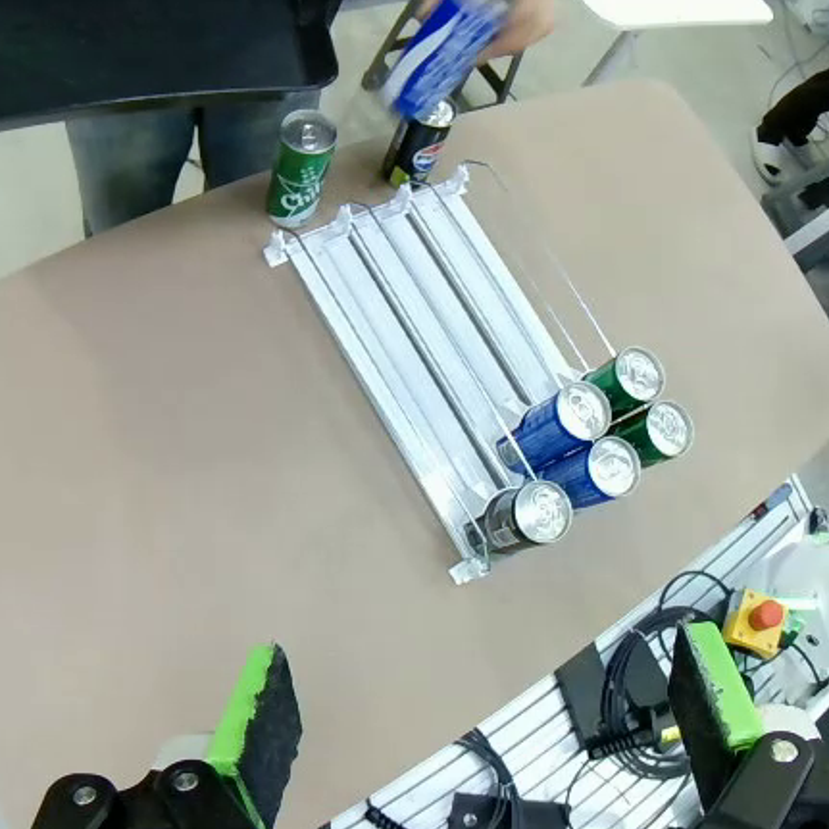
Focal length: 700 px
> Should someone behind the camera, looking the same way, grab the blue can at pixel [560, 426] with their right or left hand to avoid reaching across their body?
A. right
B. left
A
> Facing the lens head-on, would the blue can at pixel [560, 426] be off to your right or left?
A. right
B. left
B
> Would lifting the Pepsi can at pixel [599, 474] straight up in the picture leave it on the left side of the image?
A. no
B. yes
A
